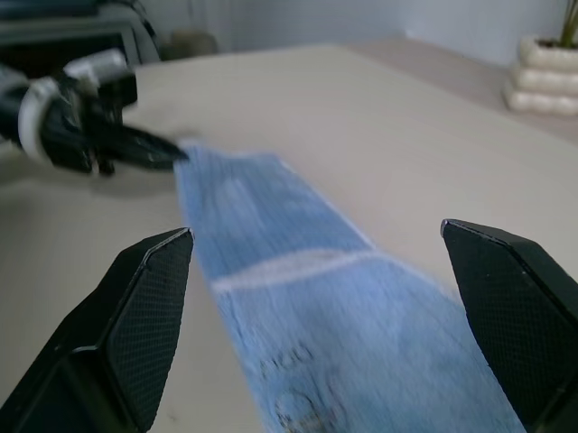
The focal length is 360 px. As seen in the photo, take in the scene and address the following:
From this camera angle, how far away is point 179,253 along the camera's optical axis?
0.296 ft

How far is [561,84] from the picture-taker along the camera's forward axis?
1.469ft

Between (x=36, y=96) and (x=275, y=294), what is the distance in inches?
9.51

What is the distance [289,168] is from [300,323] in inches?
7.07

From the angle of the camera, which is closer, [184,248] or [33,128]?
[184,248]

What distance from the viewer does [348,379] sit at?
0.177m

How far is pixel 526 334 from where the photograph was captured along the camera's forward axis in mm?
67

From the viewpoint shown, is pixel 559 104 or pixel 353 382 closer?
pixel 353 382

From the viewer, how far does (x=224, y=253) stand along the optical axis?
25.0 cm

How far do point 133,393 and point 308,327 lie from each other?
0.483 ft

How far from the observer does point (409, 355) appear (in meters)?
0.184

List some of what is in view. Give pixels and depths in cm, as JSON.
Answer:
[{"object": "towel", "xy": [298, 298], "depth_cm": 21.7}]

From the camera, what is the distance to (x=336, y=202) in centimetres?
30.6

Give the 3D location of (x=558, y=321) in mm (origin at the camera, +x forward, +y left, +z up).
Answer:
(60, -47, -18)

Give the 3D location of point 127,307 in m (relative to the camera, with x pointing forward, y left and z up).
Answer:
(0.063, 0.028, -0.016)

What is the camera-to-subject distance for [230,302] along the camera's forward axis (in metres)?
0.219

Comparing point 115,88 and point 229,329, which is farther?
point 115,88
